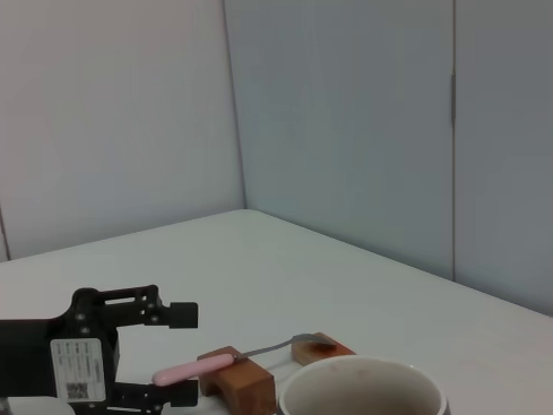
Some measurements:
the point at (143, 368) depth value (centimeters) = 55.1
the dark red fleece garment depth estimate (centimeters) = not in view
